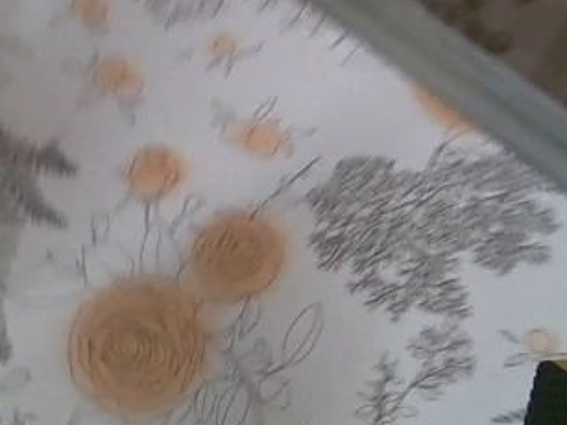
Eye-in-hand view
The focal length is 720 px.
Q1. In this picture, how far from the camera is the spot at (x=63, y=276)? Round it. Don't use digits.
A1. Twenty-two centimetres

Q2. Estimate the distance that separates the spot at (x=63, y=276) and the spot at (x=320, y=72). Round it. Don't use digits.
A2. Twelve centimetres

Q3. Please report the distance between the lens and the spot at (x=320, y=72). Round it. Don't use digits.
A3. Twenty-six centimetres

Q4. How far apart, point to point, are the spot at (x=335, y=189) and the spot at (x=139, y=346)? Round it. Don't use digits.
A4. Eight centimetres

Q5. Give me the range from the camera to the spot at (x=335, y=189). Round it. Don't use digits.
A5. Twenty-four centimetres

Q6. nearer the camera? the spot at (x=318, y=115) or the spot at (x=139, y=346)
A6. The spot at (x=139, y=346)

Q7. Judge whether the spot at (x=85, y=202) lies more than 43 centimetres away from the camera. (yes/no)
A7. No

Q8. How far back from the lens is the spot at (x=109, y=252)? Round it. Don't use digits.
A8. Twenty-two centimetres

